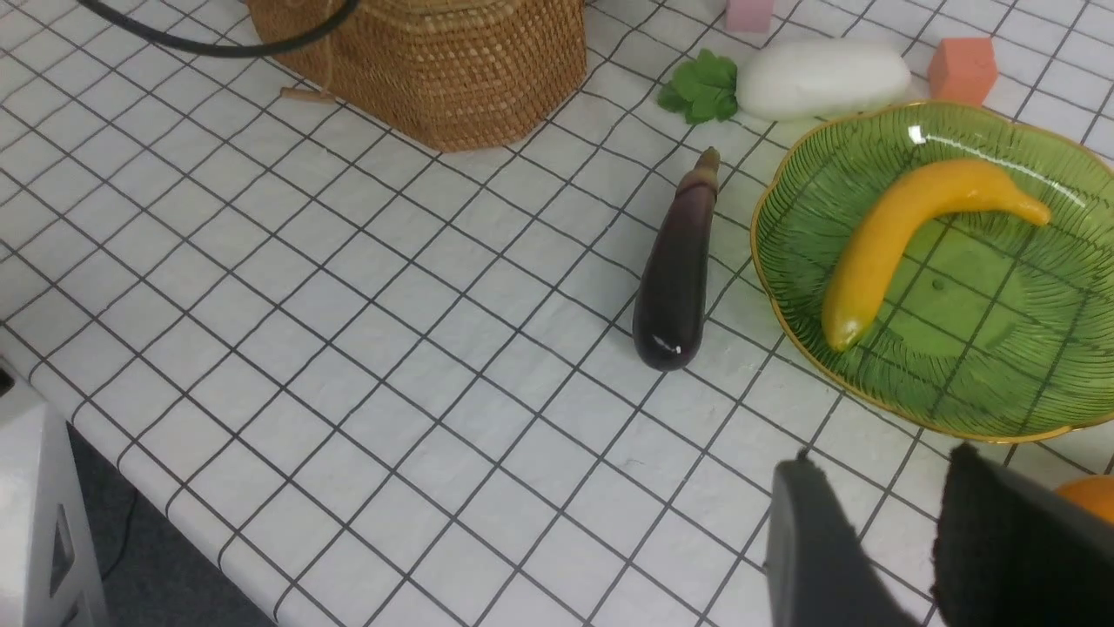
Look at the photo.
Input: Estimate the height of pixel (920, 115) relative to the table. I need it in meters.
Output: 0.04 m.
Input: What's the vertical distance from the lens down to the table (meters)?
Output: 0.45 m.
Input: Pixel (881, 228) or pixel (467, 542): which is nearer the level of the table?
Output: Pixel (467, 542).
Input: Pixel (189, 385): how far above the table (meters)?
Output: 0.00 m.
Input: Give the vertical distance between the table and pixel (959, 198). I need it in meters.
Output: 0.04 m.
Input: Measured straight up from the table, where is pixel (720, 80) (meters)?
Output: 0.03 m.
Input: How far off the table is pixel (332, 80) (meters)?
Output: 0.02 m.
